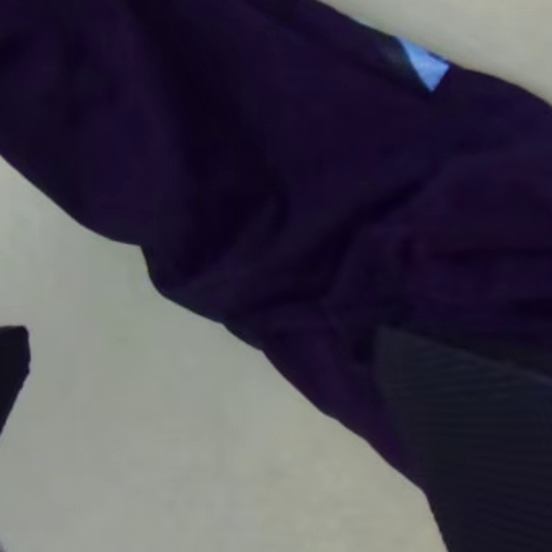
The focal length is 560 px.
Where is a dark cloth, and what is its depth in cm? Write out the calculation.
Pixel: (349, 194)
Edges: (269, 358), (406, 44)
Span in the image = sqrt((406 - 269)**2 + (358 - 44)**2) = 343 px
Physical span ~ 17.7 cm
Distance = focal length * physical span / span in the image = 560 * 17.7 / 343 = 28.9 cm
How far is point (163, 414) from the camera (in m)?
0.34
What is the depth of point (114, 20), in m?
0.28
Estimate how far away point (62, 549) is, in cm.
38.9
